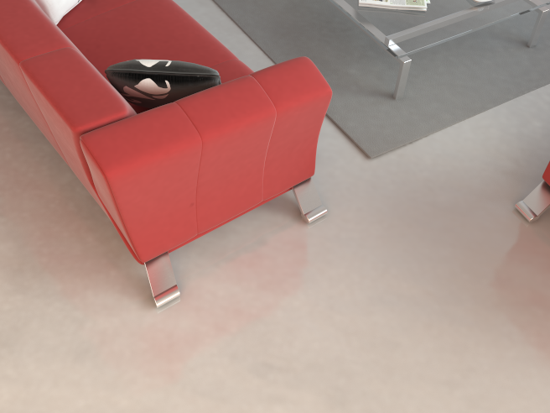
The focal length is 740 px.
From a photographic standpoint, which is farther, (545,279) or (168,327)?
(545,279)

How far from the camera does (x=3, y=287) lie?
277 cm

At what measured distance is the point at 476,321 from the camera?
279 centimetres

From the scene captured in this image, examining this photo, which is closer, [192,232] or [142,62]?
[142,62]

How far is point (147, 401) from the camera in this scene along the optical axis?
2498 millimetres

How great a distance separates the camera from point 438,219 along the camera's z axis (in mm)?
3117

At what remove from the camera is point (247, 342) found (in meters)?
2.67

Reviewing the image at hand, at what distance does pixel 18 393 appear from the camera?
2494 mm

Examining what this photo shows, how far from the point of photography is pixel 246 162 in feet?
8.82

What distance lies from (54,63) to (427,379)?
1.67 metres

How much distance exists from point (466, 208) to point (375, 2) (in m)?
1.17

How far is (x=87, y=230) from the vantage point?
297cm

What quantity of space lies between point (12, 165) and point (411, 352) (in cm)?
182

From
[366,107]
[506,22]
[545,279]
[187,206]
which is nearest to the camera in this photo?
[187,206]

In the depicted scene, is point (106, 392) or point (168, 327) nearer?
point (106, 392)

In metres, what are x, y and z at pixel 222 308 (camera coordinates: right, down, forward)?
(-0.19, 0.37, 2.76)

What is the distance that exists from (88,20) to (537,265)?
2.18 meters

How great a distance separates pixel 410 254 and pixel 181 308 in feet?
3.06

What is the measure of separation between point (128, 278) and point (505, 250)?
4.94 feet

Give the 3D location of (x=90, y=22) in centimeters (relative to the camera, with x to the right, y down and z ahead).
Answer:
(-81, -81, 327)

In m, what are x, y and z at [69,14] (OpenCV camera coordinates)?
(-0.92, -0.85, 3.31)

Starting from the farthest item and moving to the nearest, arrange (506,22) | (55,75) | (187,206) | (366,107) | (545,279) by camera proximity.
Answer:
(506,22), (366,107), (545,279), (187,206), (55,75)

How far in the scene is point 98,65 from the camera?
3086 mm
